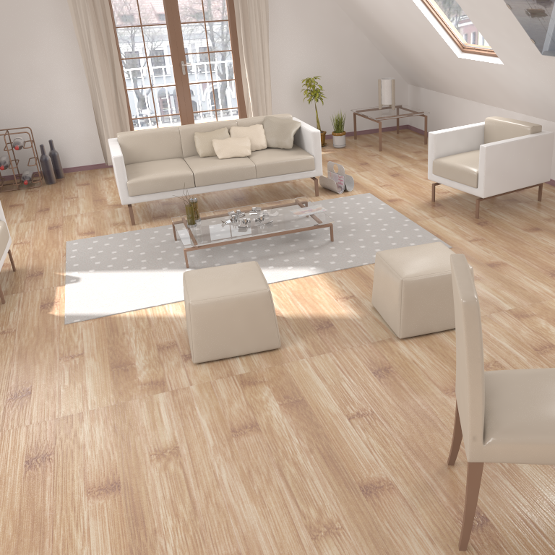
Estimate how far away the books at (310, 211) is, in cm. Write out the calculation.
Edge pixels: (293, 214), (324, 207)
Physical size ~ 26.2 cm
Size in pixels = sqrt((324 - 293)**2 + (214 - 207)**2) = 32 px
Focal length ~ 640 px
Depth = focal length * physical size / size in pixels = 640 * 26.2 / 32 = 524.0 cm
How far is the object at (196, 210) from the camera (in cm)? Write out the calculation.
Edge pixels: (193, 198), (196, 220)
Physical size ~ 18.3 cm
Size in pixels = sqrt((196 - 193)**2 + (220 - 198)**2) = 22 px
Depth = focal length * physical size / size in pixels = 640 * 18.3 / 22 = 532.4 cm
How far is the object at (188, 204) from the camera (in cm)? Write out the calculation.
Edge pixels: (184, 183), (197, 221)
Physical size ~ 31.6 cm
Size in pixels = sqrt((197 - 184)**2 + (221 - 183)**2) = 40 px
Depth = focal length * physical size / size in pixels = 640 * 31.6 / 40 = 505.6 cm
